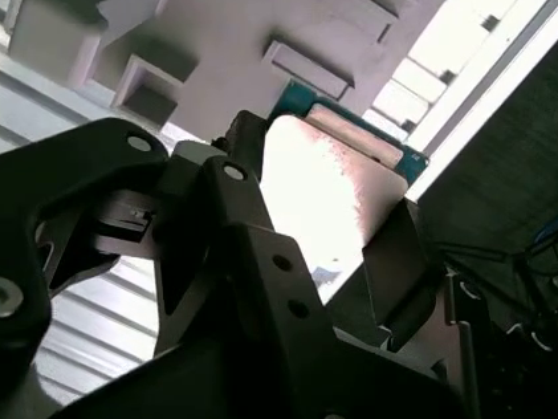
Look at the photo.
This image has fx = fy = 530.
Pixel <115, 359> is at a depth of 49.0cm.
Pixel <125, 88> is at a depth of 30.6cm.
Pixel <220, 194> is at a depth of 10.4cm.
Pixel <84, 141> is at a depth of 10.1cm.
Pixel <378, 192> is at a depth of 14.9cm.
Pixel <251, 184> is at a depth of 11.3cm.
